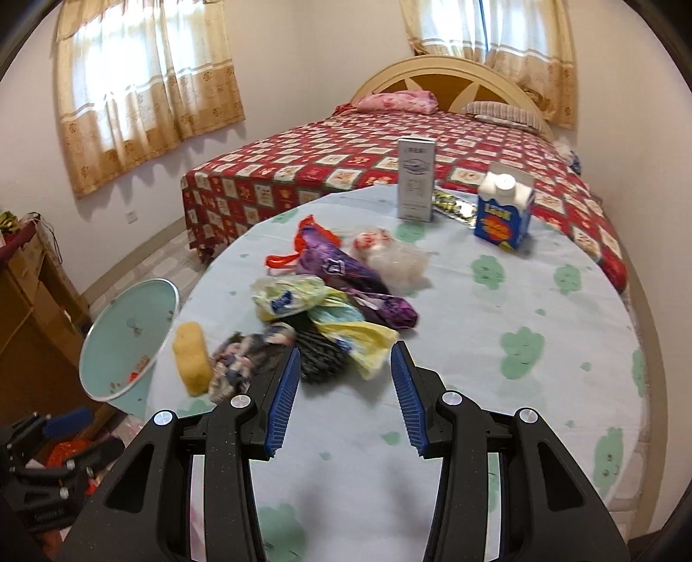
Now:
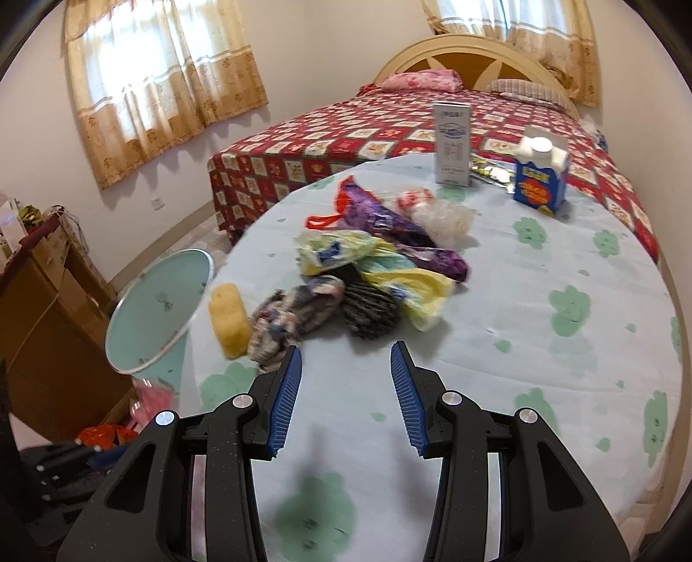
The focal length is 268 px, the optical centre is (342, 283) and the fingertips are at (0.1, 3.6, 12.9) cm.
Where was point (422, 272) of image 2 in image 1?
[366, 325]
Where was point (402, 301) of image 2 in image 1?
[347, 353]
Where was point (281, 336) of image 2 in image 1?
[237, 381]
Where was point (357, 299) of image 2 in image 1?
[307, 348]
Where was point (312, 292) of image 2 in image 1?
[264, 341]
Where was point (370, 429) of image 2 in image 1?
[319, 467]
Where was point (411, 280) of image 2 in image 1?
[357, 333]
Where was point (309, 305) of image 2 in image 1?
[263, 351]
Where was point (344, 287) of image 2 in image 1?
[297, 335]
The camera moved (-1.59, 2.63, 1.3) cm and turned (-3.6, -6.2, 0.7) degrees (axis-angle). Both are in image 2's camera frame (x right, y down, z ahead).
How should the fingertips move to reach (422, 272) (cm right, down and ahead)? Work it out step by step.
Same point in image 1: (366, 325)
Lens distortion: small
Corrected for the turn = (366, 325) rotated by (3.6, 6.2, -0.7) degrees = (396, 308)
Shift in y = 308 − 272 = 36 px
Pixels from centre = 308 − 283 = 25 px
Depth = (focal length × move down − pixels from centre × move ahead) ÷ shift = (268 × 2.63 − 25 × 1.3) ÷ 36 = (704.84 − 32.5) ÷ 36 = 672.34 ÷ 36 = 18.7 cm
Right of the camera ≈ 5.8 cm
Down from the camera ≈ -0.8 cm
Offset = (right, down, depth) − fingertips = (5.8, -0.8, 18.7) − (0.1, 3.6, 12.9) = (5.7, -4.4, 5.8) cm
Would closing now pinch that exact spot? no
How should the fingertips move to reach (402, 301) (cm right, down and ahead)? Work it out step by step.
Same point in image 1: (347, 353)
Lens distortion: small
Corrected for the turn = (347, 353) rotated by (3.6, 6.2, -0.7) degrees = (377, 336)
Shift in y = 336 − 301 = 35 px
Pixels from centre = 336 − 283 = 53 px
Depth = (focal length × move down − pixels from centre × move ahead) ÷ shift = (268 × 2.63 − 53 × 1.3) ÷ 35 = (704.84 − 68.9) ÷ 35 = 635.94 ÷ 35 = 18.2 cm
Right of the camera = (x − centre x) × depth ÷ focal length = (402 − 342) × 18.2 ÷ 268 = 4.1 cm
Down from the camera = (y − centre y) × depth ÷ focal length = (301 − 283) × 18.2 ÷ 268 = 1.2 cm
Offset = (right, down, depth) − fingertips = (4.1, 1.2, 18.2) − (0.1, 3.6, 12.9) = (4.0, -2.4, 5.3) cm
Would closing now pinch that exact spot? no
